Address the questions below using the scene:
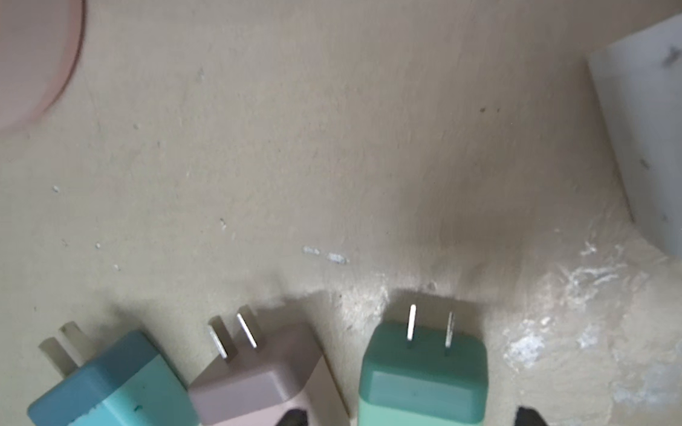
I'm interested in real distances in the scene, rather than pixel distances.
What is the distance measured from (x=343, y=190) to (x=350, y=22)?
5.2cm

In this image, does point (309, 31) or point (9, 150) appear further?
point (9, 150)

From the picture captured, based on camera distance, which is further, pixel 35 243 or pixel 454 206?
pixel 35 243

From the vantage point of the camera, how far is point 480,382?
12.4 cm

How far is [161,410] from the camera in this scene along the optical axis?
17.3cm

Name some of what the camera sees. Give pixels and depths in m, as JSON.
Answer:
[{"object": "blue charger", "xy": [114, 415], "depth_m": 0.165}, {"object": "pink charger", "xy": [265, 388], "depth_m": 0.143}, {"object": "mint-green charger plug", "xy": [422, 415], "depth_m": 0.126}]

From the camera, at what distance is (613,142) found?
4.38 inches

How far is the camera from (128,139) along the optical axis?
0.552 feet

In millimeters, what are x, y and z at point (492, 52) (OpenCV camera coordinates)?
(48, -48, 121)

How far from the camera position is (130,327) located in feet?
0.622

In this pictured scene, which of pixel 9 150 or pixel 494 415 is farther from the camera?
pixel 9 150

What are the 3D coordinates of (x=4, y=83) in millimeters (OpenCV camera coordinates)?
(-105, -39, 152)

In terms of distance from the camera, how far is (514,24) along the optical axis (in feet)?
0.386

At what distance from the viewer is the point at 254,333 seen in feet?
0.525

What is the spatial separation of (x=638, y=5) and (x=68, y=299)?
23.6cm

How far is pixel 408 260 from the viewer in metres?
0.146

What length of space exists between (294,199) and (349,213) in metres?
0.021

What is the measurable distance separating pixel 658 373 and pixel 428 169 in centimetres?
10.5
